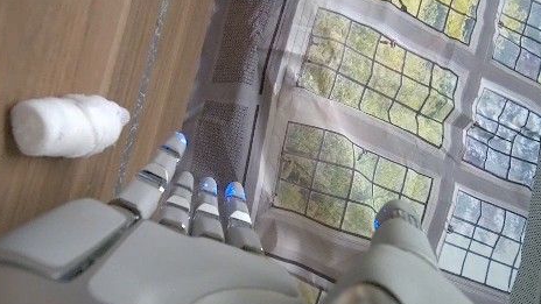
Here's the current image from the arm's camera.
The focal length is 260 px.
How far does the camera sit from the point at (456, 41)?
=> 64.4cm.
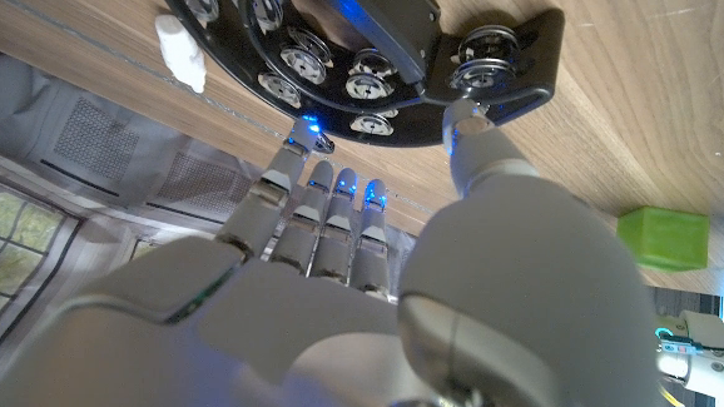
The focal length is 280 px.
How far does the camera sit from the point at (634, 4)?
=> 14.8cm.
